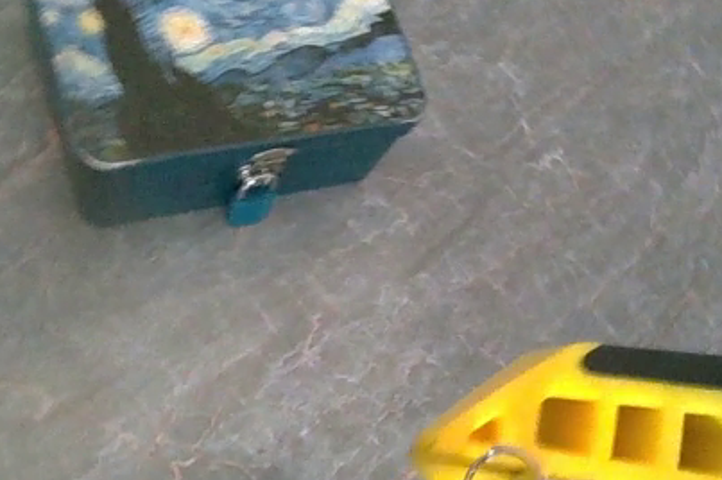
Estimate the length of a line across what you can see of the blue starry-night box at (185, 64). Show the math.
Physical size ≈ 17.5 cm
Edge pixels: (45, 64), (414, 64)
Apparent size = 414 - 45 = 369 px
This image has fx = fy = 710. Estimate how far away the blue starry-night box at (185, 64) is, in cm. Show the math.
Distance = focal length * physical size / apparent size = 710 * 17.5 / 369 = 33.7 cm
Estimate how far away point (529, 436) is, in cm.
13.1
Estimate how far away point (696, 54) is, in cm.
57.0
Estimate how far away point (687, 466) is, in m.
0.129
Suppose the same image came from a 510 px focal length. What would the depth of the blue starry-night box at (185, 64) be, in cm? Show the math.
Distance = focal length * physical size / apparent size = 510 * 17.5 / 369 = 24.2 cm
